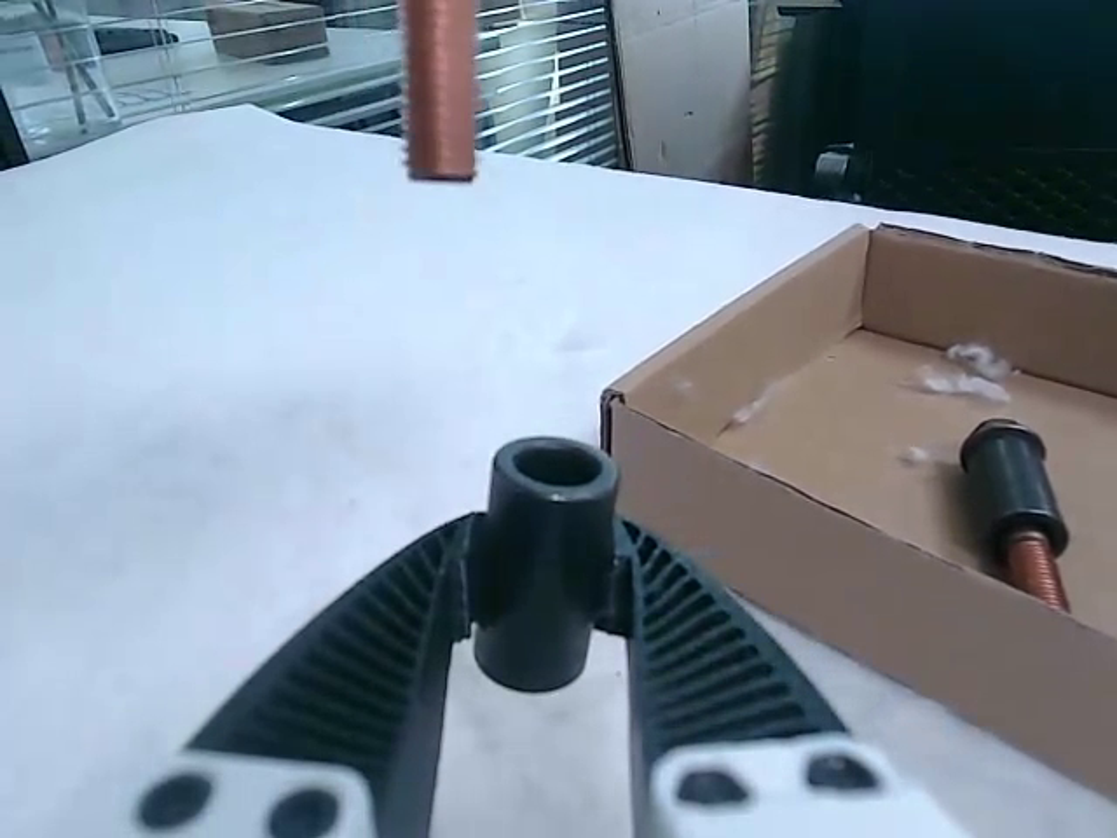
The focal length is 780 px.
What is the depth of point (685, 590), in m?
0.109
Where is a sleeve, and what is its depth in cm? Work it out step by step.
Position in the image: (548, 524)
Endpoints: (538, 436), (555, 691)
Size in the image = sqrt((555 - 538)^2 + (691 - 436)^2) = 256 px
Real size: about 4.1 cm
Distance = focal length * real size / size in the image = 780 * 4.1 / 256 = 12.5 cm
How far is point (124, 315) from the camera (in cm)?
34.2
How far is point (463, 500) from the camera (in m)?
0.230
